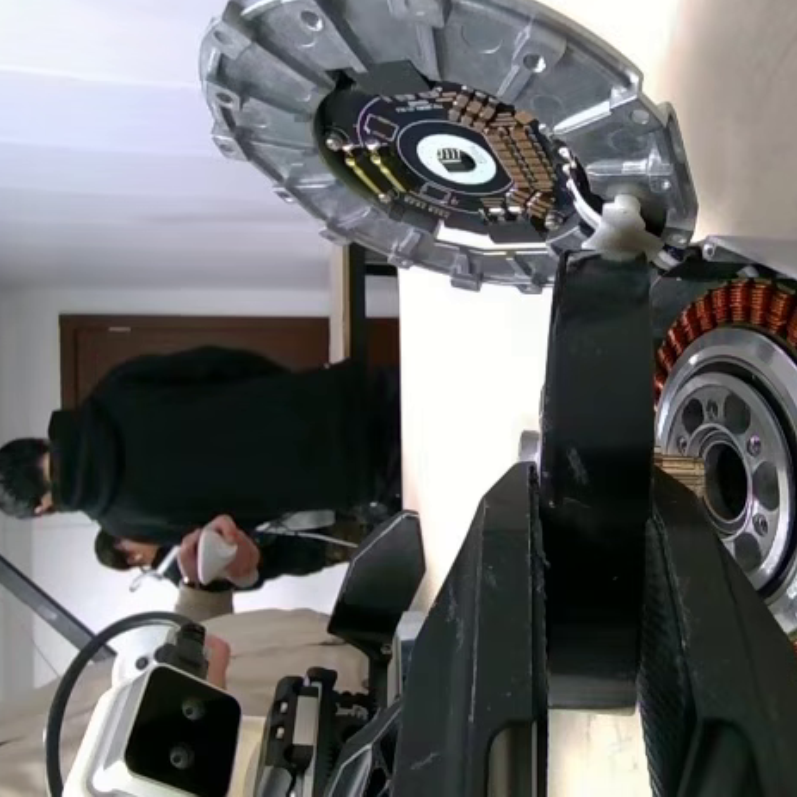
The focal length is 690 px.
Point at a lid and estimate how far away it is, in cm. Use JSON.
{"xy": [455, 129], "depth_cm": 11.8}
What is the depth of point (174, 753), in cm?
20.4
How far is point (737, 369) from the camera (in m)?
0.122
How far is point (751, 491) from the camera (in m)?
0.120
